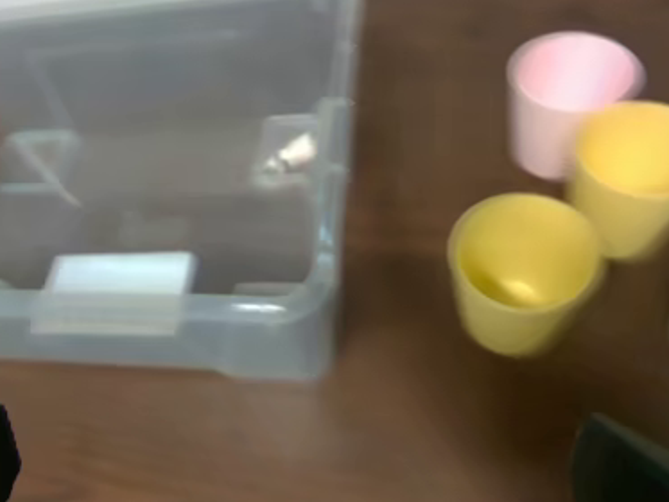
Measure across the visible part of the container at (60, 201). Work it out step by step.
Actual size ≈ 28.2 cm
Opposite edges: (28, 358), (47, 7)
Size in the image = sqrt((47 - 28)^2 + (358 - 7)^2) = 352 px
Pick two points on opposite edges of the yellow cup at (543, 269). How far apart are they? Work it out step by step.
Actual size ≈ 7.6 cm
Opposite edges: (455, 287), (599, 258)
Size in the image = sqrt((599 - 455)^2 + (287 - 258)^2) = 147 px
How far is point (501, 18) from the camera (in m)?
0.541
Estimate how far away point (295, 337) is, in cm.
31.7
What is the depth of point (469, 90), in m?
0.499
